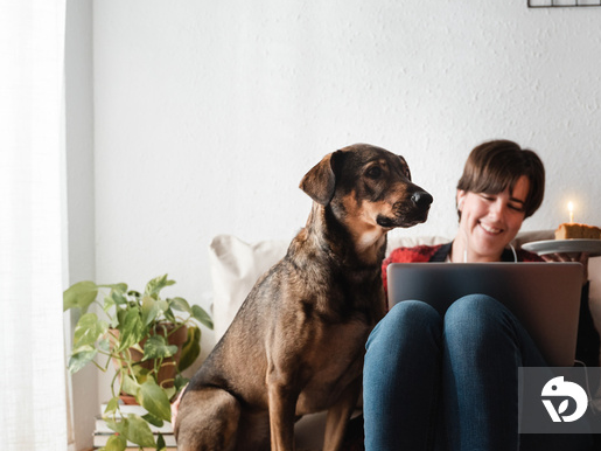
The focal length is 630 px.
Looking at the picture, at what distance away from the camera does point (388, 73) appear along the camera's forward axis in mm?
2154

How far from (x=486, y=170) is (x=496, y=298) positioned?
1.81 feet

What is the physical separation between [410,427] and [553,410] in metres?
0.38

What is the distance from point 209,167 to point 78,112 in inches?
18.9

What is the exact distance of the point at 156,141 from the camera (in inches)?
88.4

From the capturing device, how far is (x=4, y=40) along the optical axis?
5.51ft

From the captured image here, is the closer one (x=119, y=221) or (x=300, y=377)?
(x=300, y=377)

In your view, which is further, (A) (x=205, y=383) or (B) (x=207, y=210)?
(B) (x=207, y=210)

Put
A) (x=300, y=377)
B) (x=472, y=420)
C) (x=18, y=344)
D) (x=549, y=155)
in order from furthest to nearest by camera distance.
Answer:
1. (x=549, y=155)
2. (x=18, y=344)
3. (x=300, y=377)
4. (x=472, y=420)

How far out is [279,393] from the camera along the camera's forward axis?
1299 millimetres

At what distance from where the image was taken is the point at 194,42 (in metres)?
2.24

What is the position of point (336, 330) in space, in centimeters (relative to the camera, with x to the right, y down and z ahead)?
(8, 22, 132)

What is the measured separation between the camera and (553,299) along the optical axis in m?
1.15

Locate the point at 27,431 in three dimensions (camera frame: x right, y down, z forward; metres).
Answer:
(-0.72, 0.55, 1.70)

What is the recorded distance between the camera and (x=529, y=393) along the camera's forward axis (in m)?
1.21

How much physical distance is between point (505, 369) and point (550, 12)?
1.50 m

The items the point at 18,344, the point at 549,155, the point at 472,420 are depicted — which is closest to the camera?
the point at 472,420

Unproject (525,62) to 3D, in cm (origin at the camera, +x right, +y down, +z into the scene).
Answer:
(76, -55, 208)

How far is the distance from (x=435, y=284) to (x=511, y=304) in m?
0.15

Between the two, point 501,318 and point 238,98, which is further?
point 238,98

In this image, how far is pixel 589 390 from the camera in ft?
5.02

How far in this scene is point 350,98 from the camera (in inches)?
85.3

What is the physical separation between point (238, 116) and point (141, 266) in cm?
63
